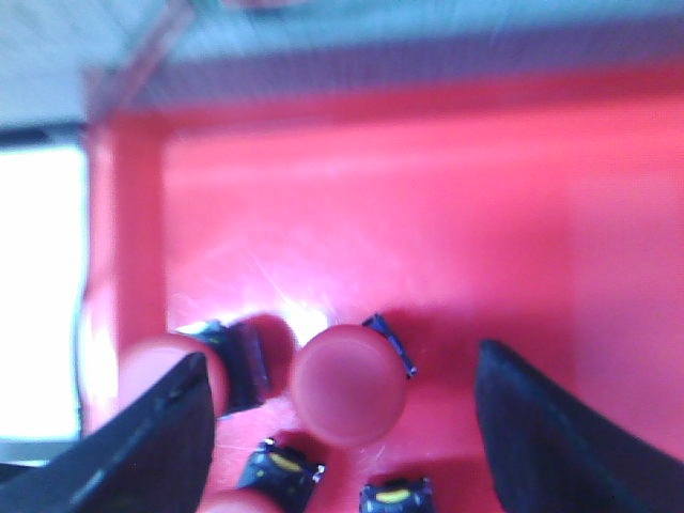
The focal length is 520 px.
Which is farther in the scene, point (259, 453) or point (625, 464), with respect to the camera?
point (259, 453)

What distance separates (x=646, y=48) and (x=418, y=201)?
107 mm

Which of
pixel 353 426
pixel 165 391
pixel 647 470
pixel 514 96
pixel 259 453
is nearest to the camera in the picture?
pixel 647 470

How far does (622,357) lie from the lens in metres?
0.233

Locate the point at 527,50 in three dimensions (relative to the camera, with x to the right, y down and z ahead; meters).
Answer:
(0.067, -0.068, 0.187)

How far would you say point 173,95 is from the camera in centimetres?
19.8

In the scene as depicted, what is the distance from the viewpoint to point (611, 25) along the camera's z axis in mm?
173

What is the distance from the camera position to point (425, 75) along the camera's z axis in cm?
20.1

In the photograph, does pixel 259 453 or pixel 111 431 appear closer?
pixel 111 431

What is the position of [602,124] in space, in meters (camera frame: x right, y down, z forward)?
(0.121, -0.055, 0.244)

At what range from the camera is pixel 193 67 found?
0.174 meters

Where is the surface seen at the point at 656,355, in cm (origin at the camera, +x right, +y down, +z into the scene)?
(13.9, 4.8, 23.2)

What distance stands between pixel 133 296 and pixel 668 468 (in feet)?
0.715

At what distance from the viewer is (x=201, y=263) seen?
0.257 meters

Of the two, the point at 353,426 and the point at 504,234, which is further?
the point at 504,234

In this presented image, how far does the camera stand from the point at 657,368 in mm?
231

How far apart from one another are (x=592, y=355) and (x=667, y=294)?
1.67 inches

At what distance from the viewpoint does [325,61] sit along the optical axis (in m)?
0.175

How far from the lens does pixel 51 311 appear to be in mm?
263

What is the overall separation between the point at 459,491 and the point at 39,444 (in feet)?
0.653

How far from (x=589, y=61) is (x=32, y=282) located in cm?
27.3

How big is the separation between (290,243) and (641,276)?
160 millimetres

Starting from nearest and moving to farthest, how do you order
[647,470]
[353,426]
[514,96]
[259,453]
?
[647,470] < [353,426] < [259,453] < [514,96]
